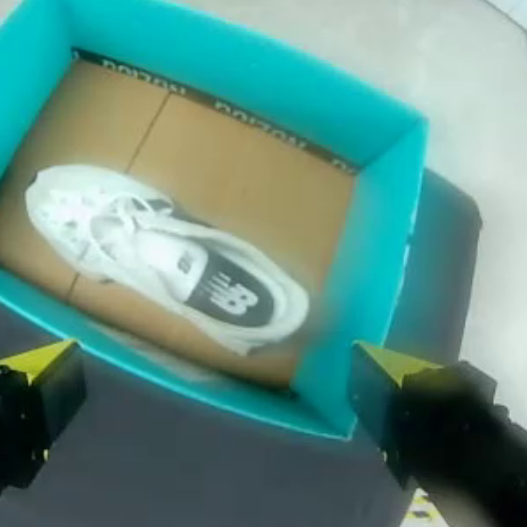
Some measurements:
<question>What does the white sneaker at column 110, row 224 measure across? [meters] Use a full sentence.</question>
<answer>For the white sneaker at column 110, row 224, the width is 0.076 meters.</answer>
